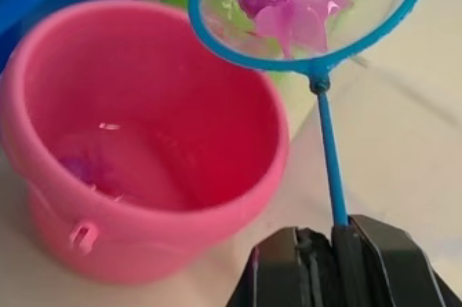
Quick check: width of the pink bucket at column 146, row 143? (Unit: cm) about 10.2 centimetres
How far does the camera sit from the pink bucket at column 146, row 143? (Unit: cm) about 27.7 centimetres
